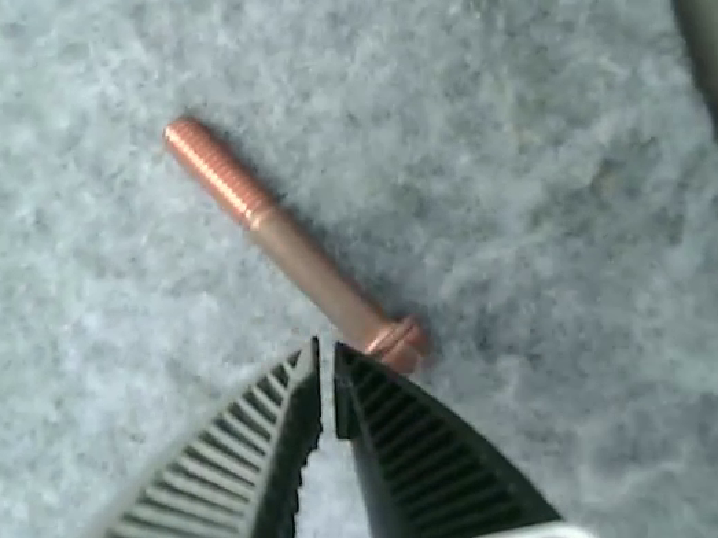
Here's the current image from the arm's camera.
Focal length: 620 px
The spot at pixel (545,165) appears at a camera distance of 14.1 cm.
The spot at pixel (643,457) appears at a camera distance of 14.2 cm.
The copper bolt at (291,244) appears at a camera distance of 15.2 cm.
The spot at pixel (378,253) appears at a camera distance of 15.4 cm.
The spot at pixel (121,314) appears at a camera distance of 17.5 cm.
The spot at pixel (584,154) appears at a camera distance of 13.9 cm.
